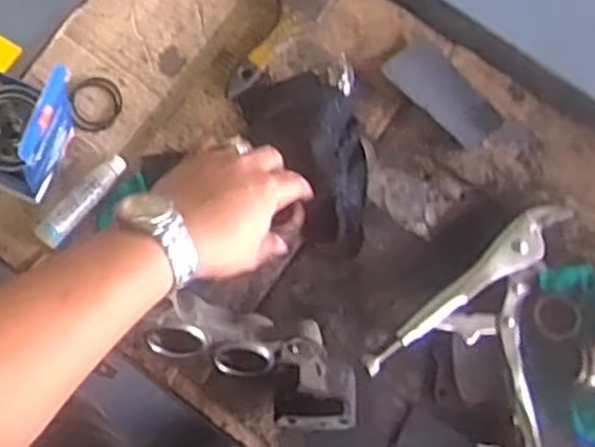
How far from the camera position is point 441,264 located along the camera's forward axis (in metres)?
0.740

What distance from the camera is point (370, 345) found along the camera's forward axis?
0.720m

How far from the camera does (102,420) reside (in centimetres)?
93.6

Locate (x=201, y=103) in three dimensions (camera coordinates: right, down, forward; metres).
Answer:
(-0.091, -0.114, 0.716)

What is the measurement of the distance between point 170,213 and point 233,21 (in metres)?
0.312

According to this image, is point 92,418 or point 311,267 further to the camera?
point 92,418

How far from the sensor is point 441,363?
0.722 m

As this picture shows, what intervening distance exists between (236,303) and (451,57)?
32.5 cm

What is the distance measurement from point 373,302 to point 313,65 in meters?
0.230

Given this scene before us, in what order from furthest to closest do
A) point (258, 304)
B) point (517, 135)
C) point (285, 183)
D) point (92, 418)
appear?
point (92, 418), point (517, 135), point (258, 304), point (285, 183)

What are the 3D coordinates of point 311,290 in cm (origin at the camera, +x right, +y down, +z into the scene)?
(0.9, 6.0, 71.1)

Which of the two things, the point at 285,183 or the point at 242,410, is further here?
the point at 242,410

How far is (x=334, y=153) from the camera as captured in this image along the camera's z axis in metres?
0.705

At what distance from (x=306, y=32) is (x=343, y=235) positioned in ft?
0.696

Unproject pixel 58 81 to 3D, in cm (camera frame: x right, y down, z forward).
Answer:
(-17.4, -10.3, 52.9)

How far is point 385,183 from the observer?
29.21 inches

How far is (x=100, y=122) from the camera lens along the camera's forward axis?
69.9 cm

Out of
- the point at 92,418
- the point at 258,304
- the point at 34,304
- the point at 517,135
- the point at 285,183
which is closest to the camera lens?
the point at 34,304

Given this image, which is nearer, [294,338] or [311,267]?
[294,338]

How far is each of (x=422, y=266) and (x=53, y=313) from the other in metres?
0.393

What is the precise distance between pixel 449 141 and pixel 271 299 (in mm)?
222

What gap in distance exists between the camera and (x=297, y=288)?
711 mm

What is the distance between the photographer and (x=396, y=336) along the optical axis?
2.290 feet
